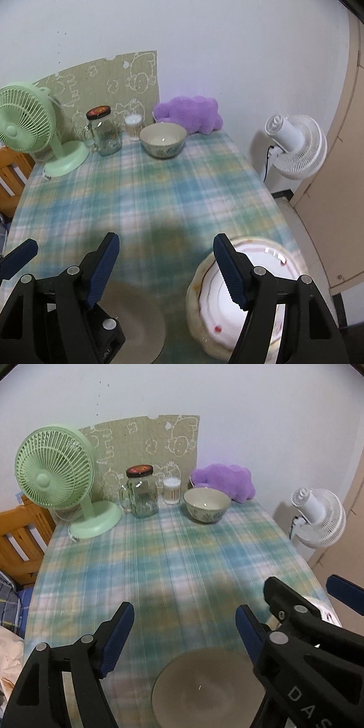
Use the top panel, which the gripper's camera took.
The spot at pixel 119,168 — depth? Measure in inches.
approximately 17.6 in
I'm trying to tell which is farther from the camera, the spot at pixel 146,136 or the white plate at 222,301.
the spot at pixel 146,136
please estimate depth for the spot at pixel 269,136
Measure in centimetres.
approximately 57.3 cm
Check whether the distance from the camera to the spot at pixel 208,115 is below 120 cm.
yes
